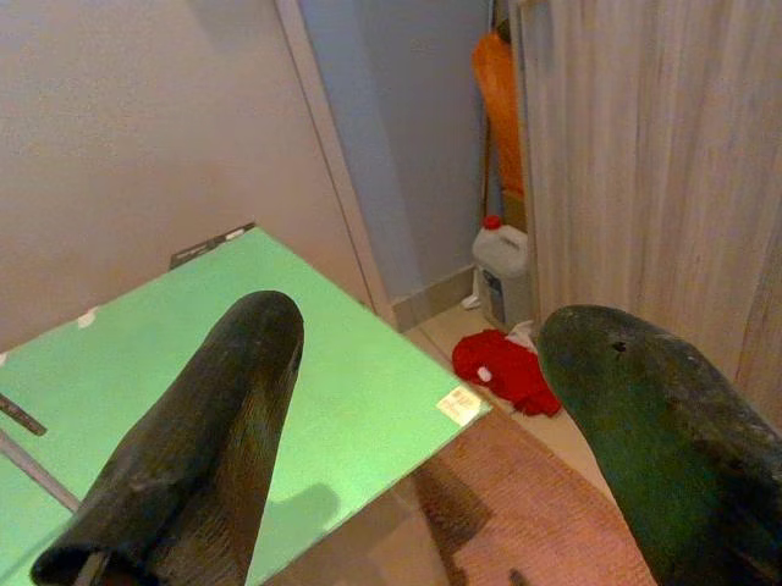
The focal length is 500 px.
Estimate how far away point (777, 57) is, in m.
0.428
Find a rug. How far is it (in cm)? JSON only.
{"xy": [526, 501], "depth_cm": 88.0}
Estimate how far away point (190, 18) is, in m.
0.837
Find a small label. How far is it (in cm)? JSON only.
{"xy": [461, 404], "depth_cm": 37.2}
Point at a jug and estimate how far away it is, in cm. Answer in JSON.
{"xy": [501, 271], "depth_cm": 106.4}
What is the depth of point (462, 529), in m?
0.872
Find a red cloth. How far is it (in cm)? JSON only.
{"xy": [508, 368], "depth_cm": 107.9}
